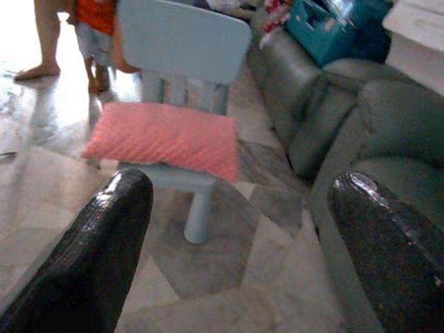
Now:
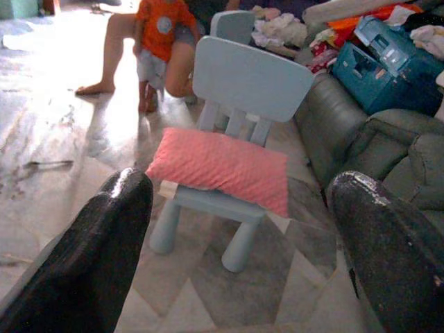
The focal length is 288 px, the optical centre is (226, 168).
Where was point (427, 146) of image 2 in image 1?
[373, 92]
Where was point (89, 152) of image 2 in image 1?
[35, 140]
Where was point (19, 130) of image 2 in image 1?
out of view
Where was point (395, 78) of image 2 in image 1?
[343, 27]
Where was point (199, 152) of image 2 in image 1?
[139, 125]
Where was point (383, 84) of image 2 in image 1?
[333, 34]
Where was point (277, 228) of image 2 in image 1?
[240, 195]
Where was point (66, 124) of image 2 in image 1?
[6, 113]
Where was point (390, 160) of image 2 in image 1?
[342, 112]
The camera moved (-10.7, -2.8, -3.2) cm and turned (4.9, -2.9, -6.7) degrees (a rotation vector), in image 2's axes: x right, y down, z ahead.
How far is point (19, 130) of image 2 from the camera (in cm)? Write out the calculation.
In image 1: out of view, so can't triangulate
Depth ≈ 117.3 cm
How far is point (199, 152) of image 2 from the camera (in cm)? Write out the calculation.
In image 1: (139, 125)
Lens distortion: small
With the camera's turn undone = (139, 125) rotated by (-4.9, 2.9, 6.7) degrees = (159, 142)
Parallax in x = 159 - 199 = -40 px
Pixels from centre = 159 - 226 = -67 px
Depth = (focal length · move right - pixels from centre · move ahead) / parallax = (288 · (-10.7) - (-67) · (-3.2)) / (-40) = (-3081.6 - 214.4) / (-40) = -3296 / (-40) = 82.4 cm
